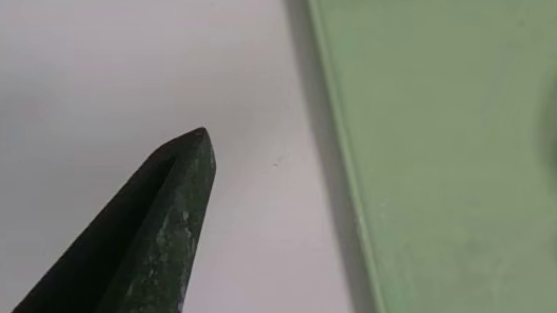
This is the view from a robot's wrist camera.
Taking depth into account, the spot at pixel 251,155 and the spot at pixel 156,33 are 55 millimetres apart.
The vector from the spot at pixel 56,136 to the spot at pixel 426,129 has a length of 130 millimetres.
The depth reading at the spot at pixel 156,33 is 256 millimetres.
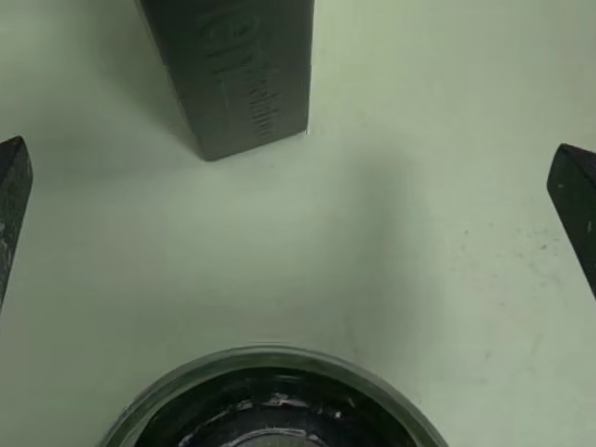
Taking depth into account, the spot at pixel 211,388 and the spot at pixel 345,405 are 29 millimetres apart.
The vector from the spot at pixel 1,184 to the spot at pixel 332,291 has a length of 111 millimetres.
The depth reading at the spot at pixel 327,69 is 214 millimetres.
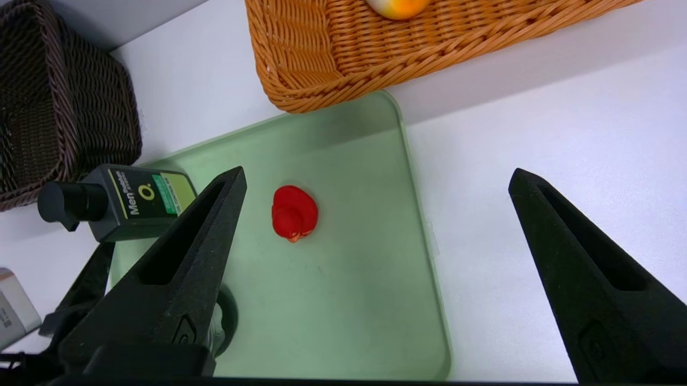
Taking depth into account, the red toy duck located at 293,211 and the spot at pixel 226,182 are 207 millimetres apart.
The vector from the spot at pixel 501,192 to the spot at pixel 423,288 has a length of 104 millimetres.
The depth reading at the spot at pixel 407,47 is 308 millimetres.
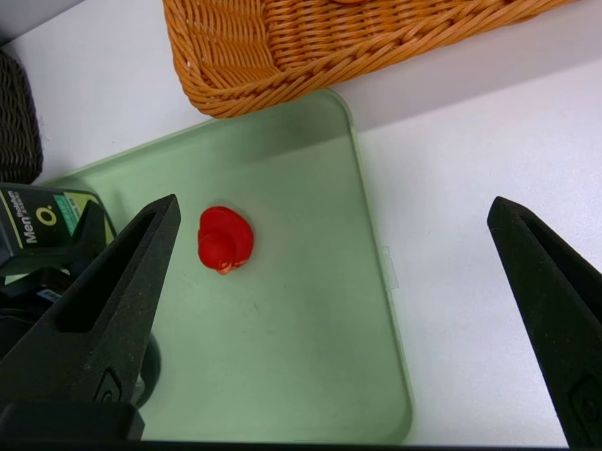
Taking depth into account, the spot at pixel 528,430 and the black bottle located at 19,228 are 375 millimetres apart.
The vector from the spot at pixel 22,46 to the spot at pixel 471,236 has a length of 488 millimetres.
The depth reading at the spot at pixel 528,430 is 260 millimetres.
